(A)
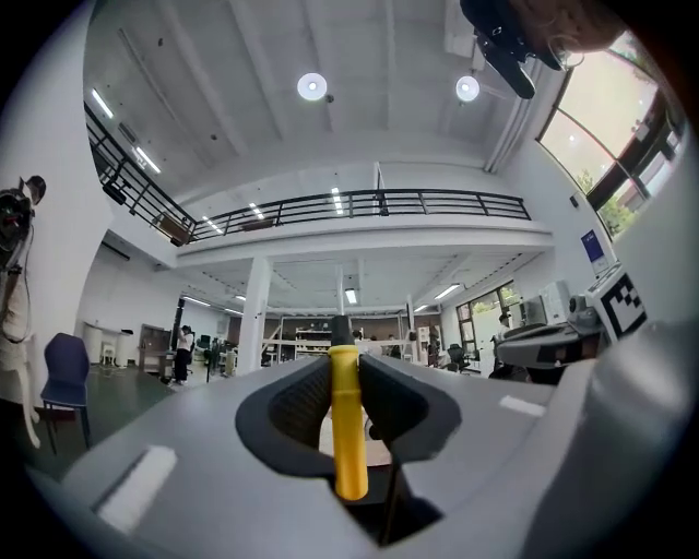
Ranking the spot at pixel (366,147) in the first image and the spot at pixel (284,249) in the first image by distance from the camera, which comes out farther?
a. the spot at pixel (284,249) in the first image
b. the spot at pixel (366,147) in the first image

b

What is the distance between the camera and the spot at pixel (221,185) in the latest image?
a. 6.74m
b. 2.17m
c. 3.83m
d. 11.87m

c

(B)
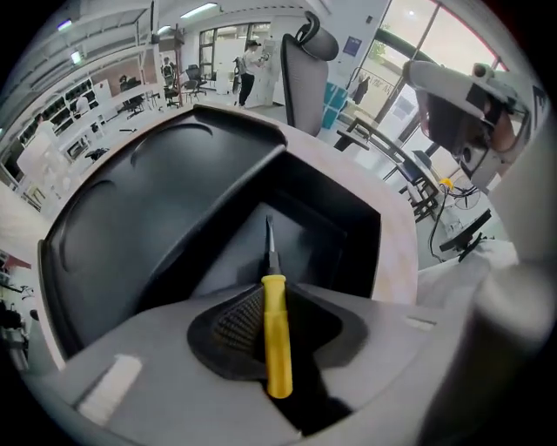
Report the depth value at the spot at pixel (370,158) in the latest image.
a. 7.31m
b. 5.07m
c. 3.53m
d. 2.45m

d

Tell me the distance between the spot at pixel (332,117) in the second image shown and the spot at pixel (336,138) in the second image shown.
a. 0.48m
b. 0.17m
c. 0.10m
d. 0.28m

a

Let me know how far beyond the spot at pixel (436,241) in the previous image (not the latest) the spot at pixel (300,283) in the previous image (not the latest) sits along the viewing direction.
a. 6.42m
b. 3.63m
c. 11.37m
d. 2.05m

d

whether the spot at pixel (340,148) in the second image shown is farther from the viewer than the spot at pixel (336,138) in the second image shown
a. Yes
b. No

b

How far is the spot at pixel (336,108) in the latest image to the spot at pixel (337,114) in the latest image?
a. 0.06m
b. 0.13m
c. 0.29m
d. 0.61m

b

